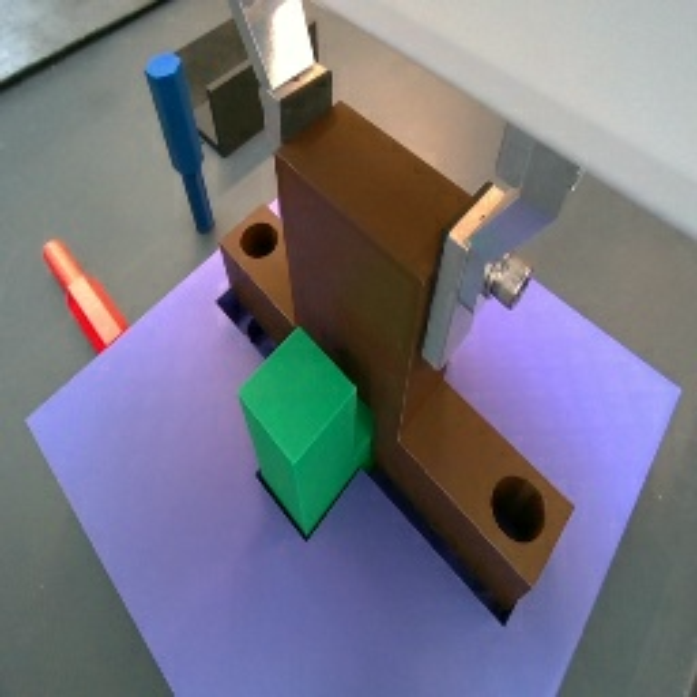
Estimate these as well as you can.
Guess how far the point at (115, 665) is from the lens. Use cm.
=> It's roughly 20.7 cm from the lens.
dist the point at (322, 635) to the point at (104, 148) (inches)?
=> About 14.9 in.
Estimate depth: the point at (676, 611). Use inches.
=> Approximately 8.5 in.
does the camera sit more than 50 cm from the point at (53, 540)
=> No
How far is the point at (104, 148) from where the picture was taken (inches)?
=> It's 15.3 in away.
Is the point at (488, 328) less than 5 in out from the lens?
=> No
